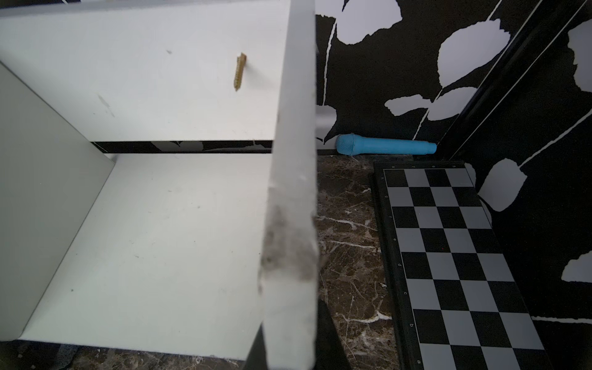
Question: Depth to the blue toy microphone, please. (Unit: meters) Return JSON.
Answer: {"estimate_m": 0.477}

